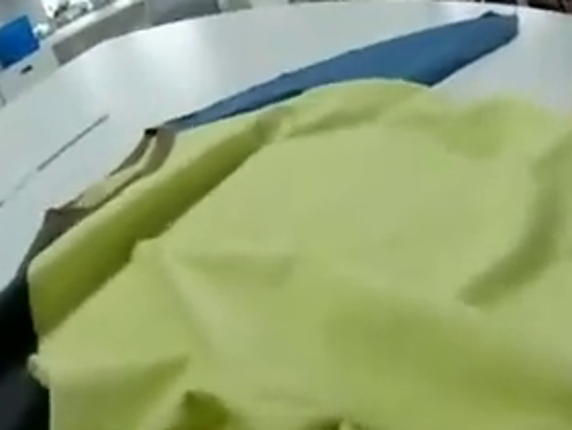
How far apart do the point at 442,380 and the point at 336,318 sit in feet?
0.17

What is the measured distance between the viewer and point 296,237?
0.720 feet

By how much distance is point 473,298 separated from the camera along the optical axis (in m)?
0.16

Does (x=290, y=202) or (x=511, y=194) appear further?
(x=290, y=202)

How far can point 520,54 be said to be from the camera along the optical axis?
38.1 cm

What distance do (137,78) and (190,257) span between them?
475mm

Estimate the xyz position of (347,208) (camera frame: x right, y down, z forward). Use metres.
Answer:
(0.033, -0.004, 0.229)

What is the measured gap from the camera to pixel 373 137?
283 mm

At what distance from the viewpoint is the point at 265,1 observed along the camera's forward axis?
4.07m

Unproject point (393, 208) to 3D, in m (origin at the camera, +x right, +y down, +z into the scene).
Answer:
(0.056, -0.004, 0.221)

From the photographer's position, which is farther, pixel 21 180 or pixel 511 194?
pixel 21 180

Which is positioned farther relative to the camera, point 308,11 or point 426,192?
point 308,11

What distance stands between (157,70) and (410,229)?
521mm

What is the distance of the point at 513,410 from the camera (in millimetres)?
124

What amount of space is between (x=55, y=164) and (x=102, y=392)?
353 millimetres

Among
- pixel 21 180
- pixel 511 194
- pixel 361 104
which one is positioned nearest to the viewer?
pixel 511 194

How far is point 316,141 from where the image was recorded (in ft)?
0.97

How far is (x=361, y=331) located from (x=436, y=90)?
0.25 meters

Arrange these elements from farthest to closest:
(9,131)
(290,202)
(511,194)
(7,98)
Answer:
(7,98) → (9,131) → (290,202) → (511,194)

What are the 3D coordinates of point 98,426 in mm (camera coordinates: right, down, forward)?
(-74, 80, 141)

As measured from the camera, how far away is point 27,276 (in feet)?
0.69

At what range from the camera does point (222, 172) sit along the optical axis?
29.2 cm

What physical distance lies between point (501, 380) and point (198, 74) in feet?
1.61
